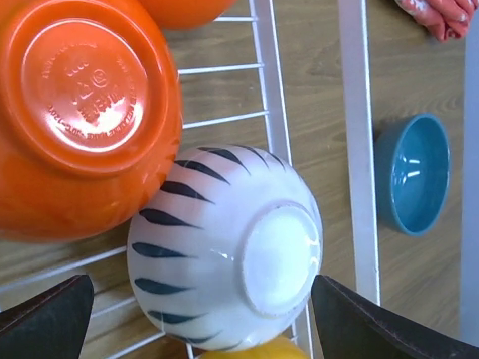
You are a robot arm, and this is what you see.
How far away from the viewer does the red-orange bowl at <43, 100> sit, in inches? No need to be exact. Number only. Answer: 4
In order to align with the red-orange bowl at <43, 100>, should the arm translate left or right? Answer: left
